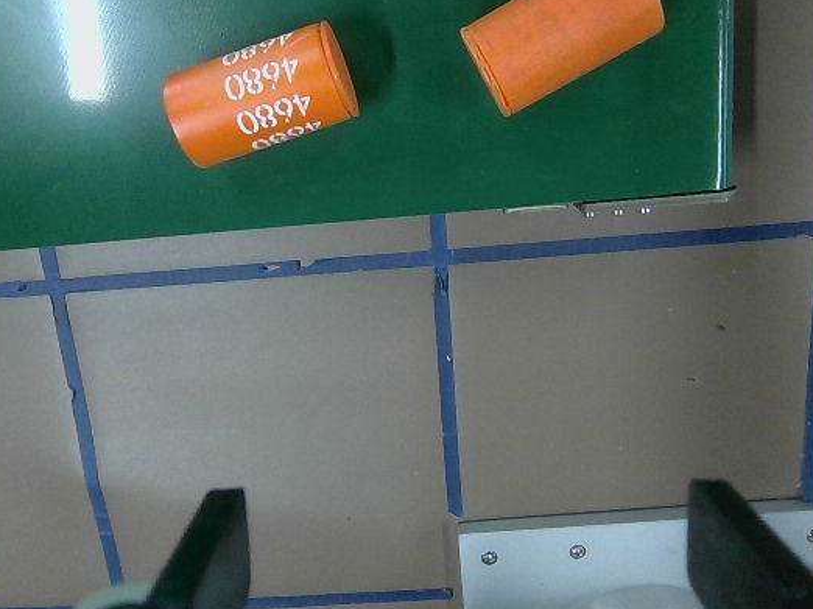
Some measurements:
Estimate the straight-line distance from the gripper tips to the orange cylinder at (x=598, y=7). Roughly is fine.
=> about 240 millimeters
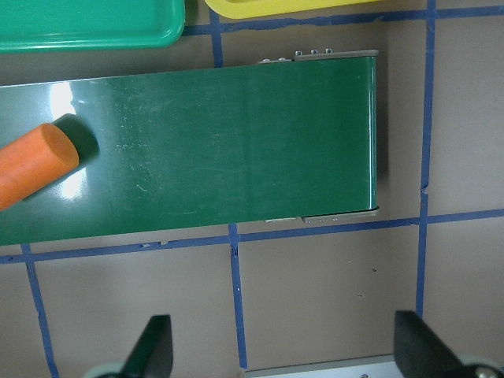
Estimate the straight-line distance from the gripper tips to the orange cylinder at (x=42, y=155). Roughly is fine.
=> about 271 millimeters
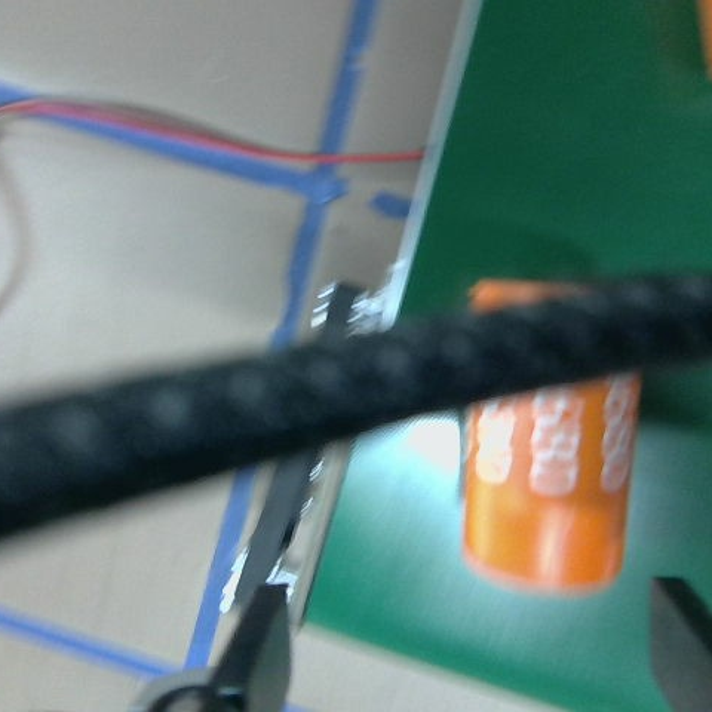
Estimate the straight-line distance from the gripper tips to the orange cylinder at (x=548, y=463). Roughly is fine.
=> about 45 millimeters
